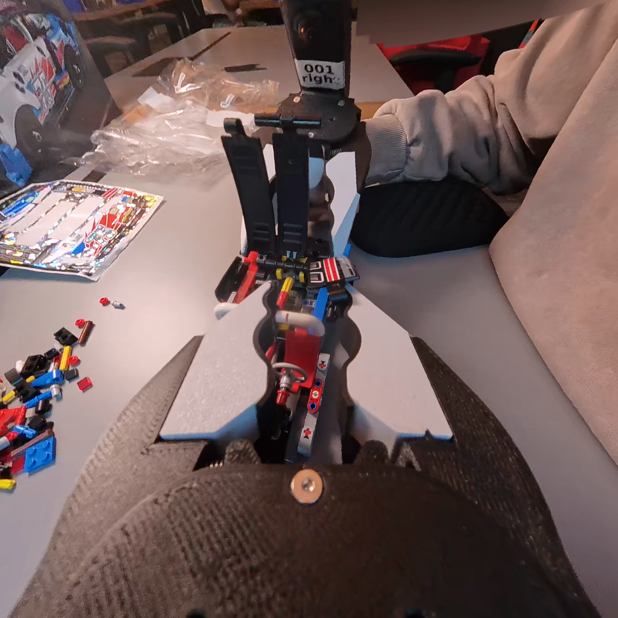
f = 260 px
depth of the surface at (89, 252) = 30 cm
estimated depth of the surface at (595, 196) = 19 cm
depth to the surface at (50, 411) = 20 cm
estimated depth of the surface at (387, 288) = 26 cm
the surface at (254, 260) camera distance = 18 cm
